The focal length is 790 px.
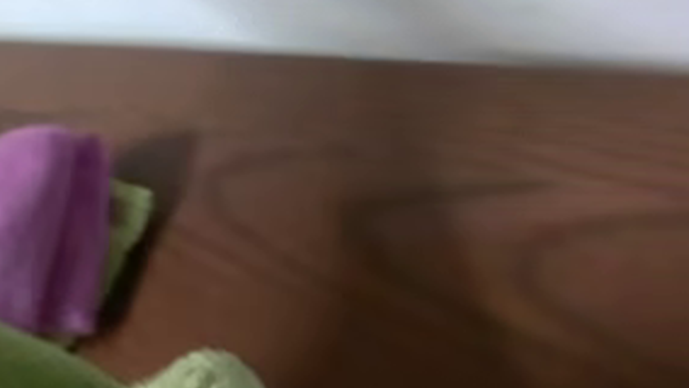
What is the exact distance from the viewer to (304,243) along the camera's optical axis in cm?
42.9

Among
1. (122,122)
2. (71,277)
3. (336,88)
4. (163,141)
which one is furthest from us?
(122,122)

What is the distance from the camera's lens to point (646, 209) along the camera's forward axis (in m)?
0.359

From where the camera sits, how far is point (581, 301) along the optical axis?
1.141 feet

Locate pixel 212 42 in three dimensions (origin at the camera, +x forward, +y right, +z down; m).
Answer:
(0.608, -0.104, -0.119)

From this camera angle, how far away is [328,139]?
467mm

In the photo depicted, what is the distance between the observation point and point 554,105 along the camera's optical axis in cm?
41.0

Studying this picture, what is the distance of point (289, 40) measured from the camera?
553 millimetres

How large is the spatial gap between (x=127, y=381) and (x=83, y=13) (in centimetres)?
38.8

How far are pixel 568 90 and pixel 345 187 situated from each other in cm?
12.0

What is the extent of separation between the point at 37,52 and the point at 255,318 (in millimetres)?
436

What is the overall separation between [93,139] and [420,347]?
242 mm

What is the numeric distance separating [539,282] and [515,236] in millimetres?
26

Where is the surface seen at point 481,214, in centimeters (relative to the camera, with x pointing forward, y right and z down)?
(39.2, 6.2, 0.9)

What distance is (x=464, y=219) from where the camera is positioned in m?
0.395

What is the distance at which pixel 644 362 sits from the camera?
32.4cm

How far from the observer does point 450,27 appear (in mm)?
464

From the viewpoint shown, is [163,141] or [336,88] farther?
[163,141]

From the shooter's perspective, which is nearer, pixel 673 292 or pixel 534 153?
pixel 673 292

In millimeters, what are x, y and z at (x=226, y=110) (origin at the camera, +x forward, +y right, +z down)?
(525, -80, -56)

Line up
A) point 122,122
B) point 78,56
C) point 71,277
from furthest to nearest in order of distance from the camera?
point 78,56
point 122,122
point 71,277

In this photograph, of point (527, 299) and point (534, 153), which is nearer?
point (527, 299)

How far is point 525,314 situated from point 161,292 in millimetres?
209
